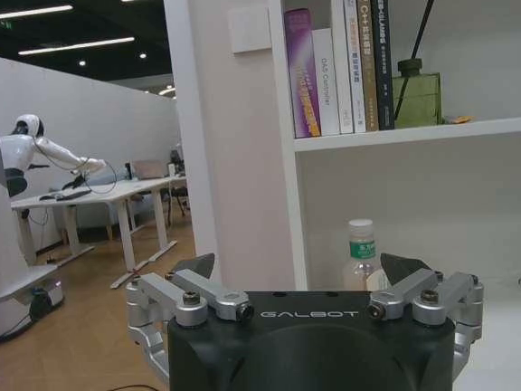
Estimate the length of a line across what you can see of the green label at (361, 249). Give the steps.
Real size ≈ 3.9 cm
Edges: (350, 250), (375, 249)
Apparent size = √((375 − 350)² + (250 − 249)²) = 25 px
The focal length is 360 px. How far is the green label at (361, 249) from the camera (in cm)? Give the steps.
Distance = focal length × real size / apparent size = 360 × 3.9 / 25 = 56.2 cm
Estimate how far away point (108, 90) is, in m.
5.281
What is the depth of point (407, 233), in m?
0.778
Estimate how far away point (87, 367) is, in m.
1.863
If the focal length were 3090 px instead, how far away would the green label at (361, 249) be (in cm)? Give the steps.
Distance = focal length × real size / apparent size = 3090 × 3.9 / 25 = 482.0 cm
